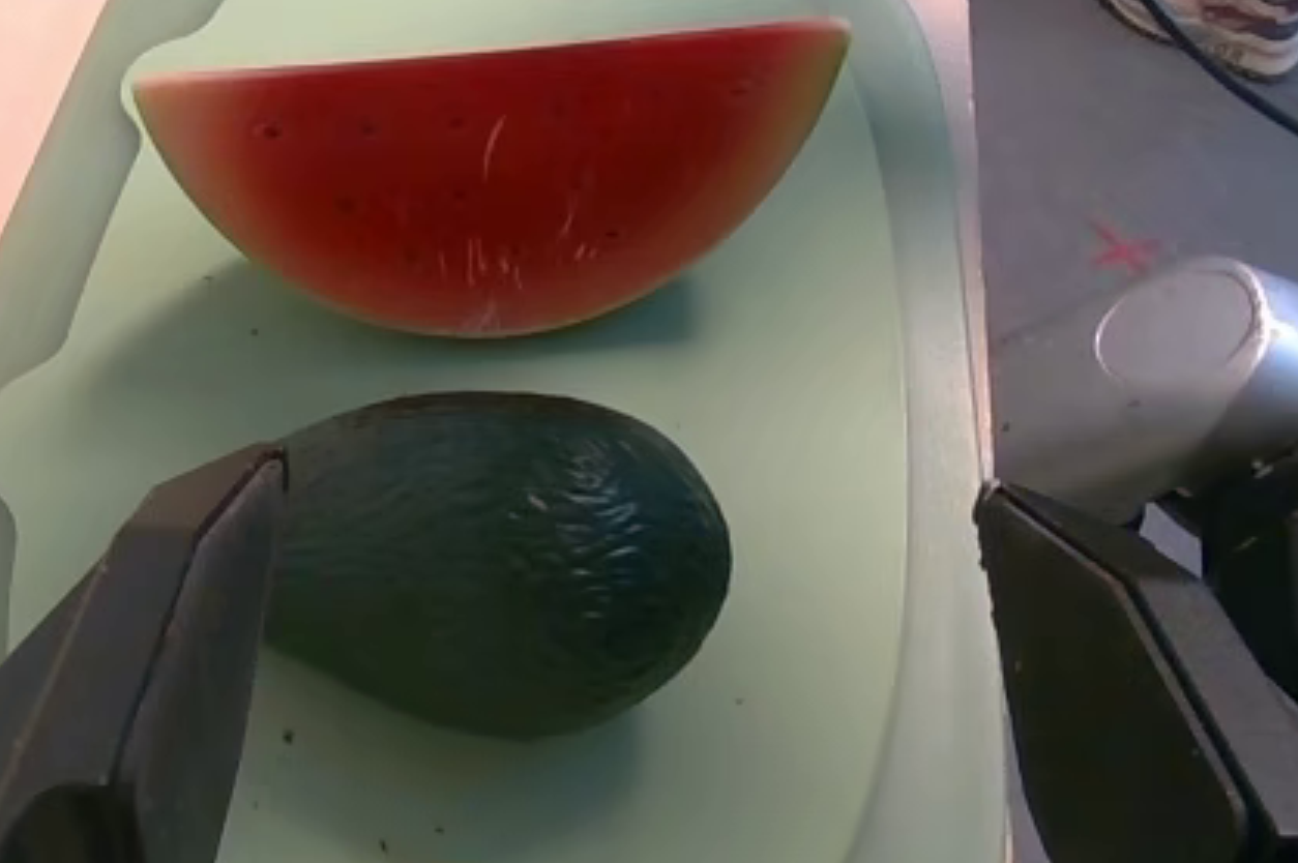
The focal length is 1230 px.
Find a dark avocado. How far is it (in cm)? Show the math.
Location: (507, 563)
Edge pixels: (485, 735), (519, 395)
Apparent size = sqrt((519 - 485)**2 + (735 - 395)**2) = 342 px
True size ~ 5.4 cm
Depth = focal length * true size / apparent size = 1230 * 5.4 / 342 = 19.4 cm
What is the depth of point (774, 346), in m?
0.284
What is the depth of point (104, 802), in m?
0.079
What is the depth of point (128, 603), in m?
0.093
